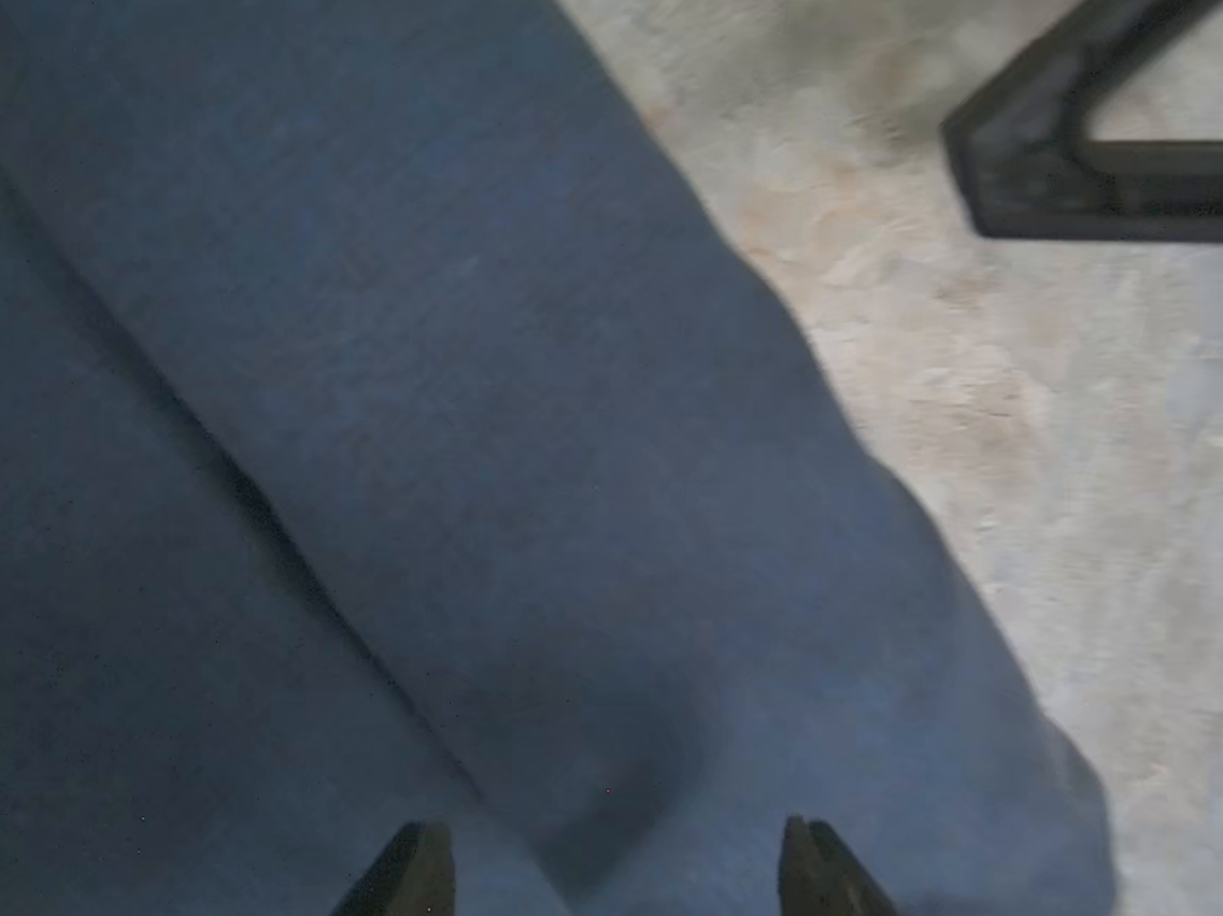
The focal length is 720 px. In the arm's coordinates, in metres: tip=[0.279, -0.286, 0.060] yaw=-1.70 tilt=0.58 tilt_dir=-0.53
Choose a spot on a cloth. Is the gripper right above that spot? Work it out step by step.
Cloth: pixel (373, 327)
Where the gripper would land: (572, 714)
Gap right in the picture ≈ -0.036 m
Gap up in the picture ≈ 0.066 m
Picture right, in the arm's axes = (cos(yaw), sin(yaw)) = (cos(-1.70), sin(-1.70)) = (-0.129, -0.992)
Picture up, in the arm's axes = (-sin(yaw), cos(yaw)) = (0.992, -0.129)
Move = gap right · picture right + gap up · picture up = -0.036 · (-0.129, -0.992) + 0.066 · (0.992, -0.129) = (0.070, 0.027) m
Goal = tip + move = (0.279, -0.286) + (0.070, 0.027) = (0.349, -0.259) m
Distance to move = √(0.070² + 0.027²) = 0.075 m
Lined up (within 0.02 m)? 0.075 ≥ 0.02, so no
